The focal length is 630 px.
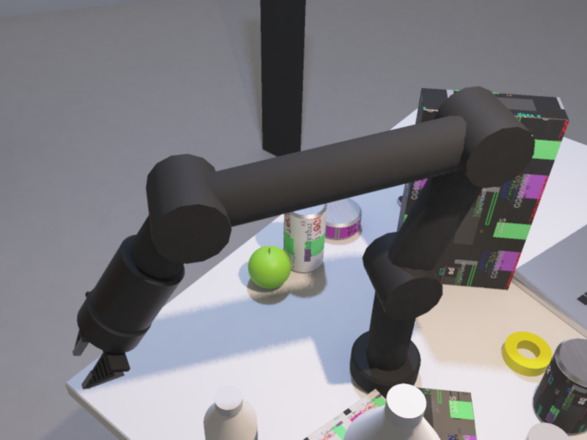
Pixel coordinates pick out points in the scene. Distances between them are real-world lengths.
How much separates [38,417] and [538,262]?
1420 mm

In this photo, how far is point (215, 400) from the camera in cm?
66.6

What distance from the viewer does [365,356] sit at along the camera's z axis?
0.850 metres

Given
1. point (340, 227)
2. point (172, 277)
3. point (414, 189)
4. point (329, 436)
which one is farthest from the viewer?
point (340, 227)

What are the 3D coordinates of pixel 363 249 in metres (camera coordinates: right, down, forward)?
(0.118, 0.050, 1.058)

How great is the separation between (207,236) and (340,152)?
149mm

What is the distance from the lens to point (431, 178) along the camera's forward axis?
66.6 cm

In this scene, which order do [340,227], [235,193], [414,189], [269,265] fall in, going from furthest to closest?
[340,227] > [269,265] > [414,189] > [235,193]

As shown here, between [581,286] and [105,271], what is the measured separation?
28.97 inches

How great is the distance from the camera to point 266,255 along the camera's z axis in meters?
0.955

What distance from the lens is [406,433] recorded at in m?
0.485

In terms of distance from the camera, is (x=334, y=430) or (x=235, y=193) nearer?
(x=235, y=193)

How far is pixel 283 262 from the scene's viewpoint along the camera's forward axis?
95.6 cm

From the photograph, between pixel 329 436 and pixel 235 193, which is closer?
pixel 235 193

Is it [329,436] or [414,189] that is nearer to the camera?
[329,436]

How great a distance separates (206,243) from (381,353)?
0.337 metres

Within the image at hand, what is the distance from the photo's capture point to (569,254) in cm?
104.2

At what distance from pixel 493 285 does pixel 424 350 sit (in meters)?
0.176

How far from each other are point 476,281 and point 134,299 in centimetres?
57.9

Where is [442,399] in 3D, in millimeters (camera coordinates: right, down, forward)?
(169, 203, 710)

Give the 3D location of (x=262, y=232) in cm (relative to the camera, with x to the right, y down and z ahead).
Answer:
(-5.4, 2.2, 108.5)

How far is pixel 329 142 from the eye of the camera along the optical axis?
2.821 m

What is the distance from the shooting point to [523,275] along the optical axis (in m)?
1.004
